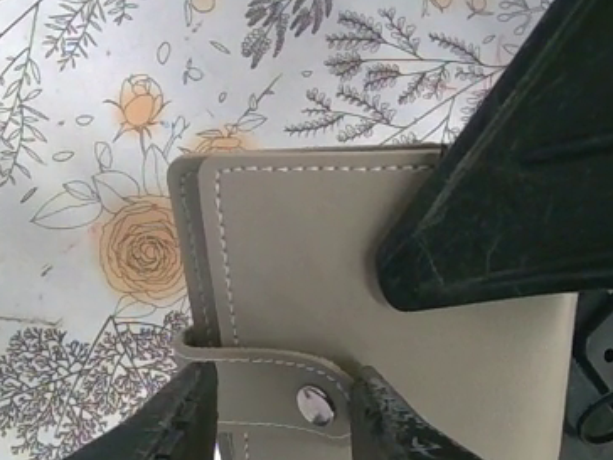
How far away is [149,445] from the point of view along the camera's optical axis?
0.095m

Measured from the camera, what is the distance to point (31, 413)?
263 millimetres

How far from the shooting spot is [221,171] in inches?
5.74

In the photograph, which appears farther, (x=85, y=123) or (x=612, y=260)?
(x=85, y=123)

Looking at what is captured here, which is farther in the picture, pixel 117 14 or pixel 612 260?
pixel 117 14

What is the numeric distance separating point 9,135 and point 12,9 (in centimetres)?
4.5

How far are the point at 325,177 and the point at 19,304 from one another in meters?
0.167

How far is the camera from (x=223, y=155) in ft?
0.479

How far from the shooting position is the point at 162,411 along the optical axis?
0.111 meters

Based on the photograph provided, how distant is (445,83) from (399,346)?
0.192 m

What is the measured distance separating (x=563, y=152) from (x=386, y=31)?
0.197 meters

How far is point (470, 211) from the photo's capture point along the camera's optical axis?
13.1 centimetres

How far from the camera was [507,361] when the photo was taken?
0.143 meters

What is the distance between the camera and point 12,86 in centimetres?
26.5

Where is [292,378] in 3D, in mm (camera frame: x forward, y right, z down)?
(150, -3, 31)

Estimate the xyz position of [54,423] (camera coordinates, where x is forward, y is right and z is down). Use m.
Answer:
(0.265, -0.095, 0.073)

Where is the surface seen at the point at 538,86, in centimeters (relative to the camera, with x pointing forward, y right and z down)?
(12.3, 3.8, -2.4)

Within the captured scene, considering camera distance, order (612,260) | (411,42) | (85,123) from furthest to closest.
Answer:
(411,42) > (85,123) > (612,260)

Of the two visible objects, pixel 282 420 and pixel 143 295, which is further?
pixel 143 295

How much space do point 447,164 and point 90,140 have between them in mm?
176

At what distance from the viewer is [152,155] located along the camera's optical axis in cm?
27.8

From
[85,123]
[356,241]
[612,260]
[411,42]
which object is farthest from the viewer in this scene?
[411,42]

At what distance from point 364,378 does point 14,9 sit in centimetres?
20.6
